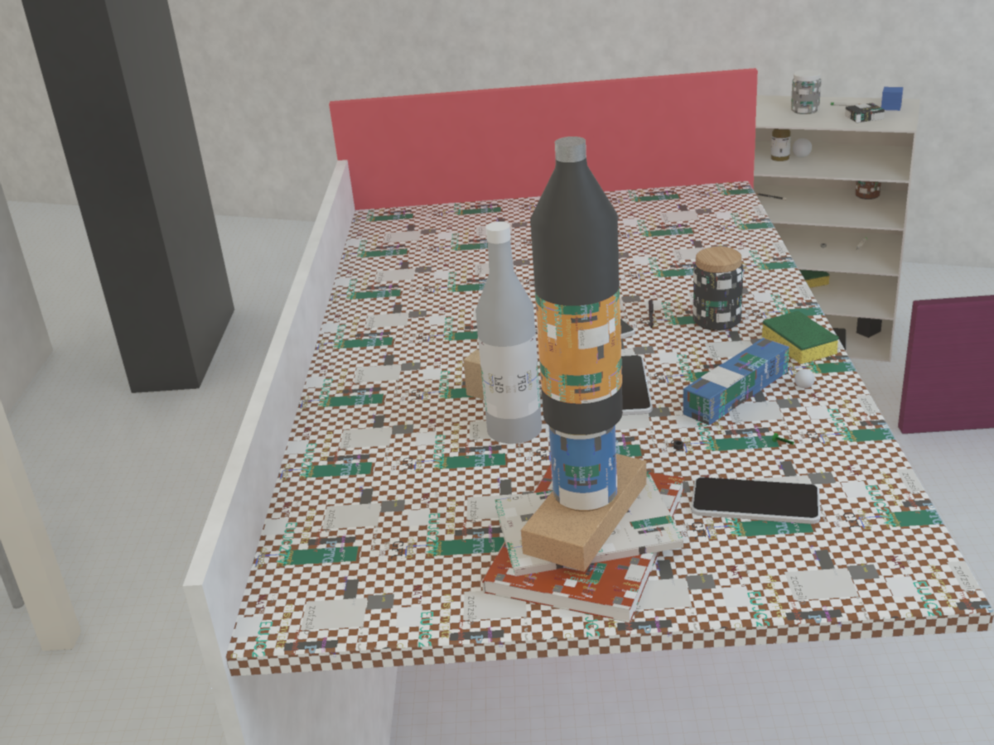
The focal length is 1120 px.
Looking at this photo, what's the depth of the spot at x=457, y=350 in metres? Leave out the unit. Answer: 1.75
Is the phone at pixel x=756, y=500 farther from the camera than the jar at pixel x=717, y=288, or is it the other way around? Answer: jar
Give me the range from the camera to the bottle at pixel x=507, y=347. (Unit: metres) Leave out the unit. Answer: 1.44
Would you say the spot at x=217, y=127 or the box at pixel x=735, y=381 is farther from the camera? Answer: spot at x=217, y=127
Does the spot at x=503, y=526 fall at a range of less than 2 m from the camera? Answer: yes
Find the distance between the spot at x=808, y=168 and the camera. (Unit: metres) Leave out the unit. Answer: 3.31
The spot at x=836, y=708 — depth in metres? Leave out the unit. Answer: 2.28
